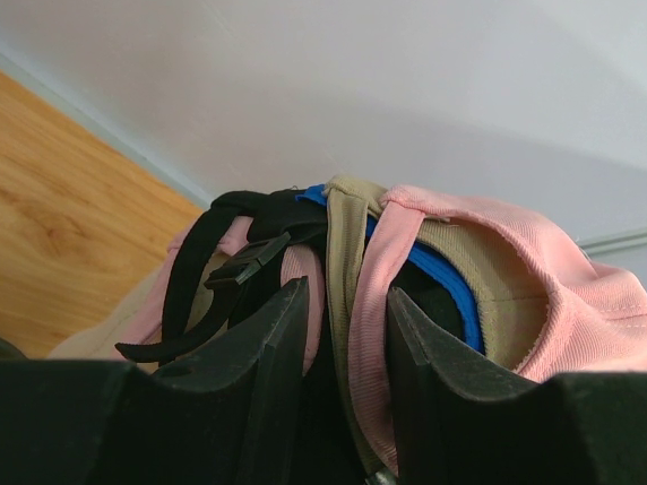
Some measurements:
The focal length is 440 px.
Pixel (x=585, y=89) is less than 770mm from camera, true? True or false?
True.
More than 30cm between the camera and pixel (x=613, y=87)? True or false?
True.
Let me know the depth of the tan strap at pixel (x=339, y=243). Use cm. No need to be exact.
About 15cm from the camera.
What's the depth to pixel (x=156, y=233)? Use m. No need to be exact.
It's roughly 0.65m from the lens.
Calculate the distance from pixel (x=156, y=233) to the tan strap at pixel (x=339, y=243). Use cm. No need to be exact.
Just about 56cm.
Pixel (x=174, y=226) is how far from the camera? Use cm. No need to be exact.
About 69cm.
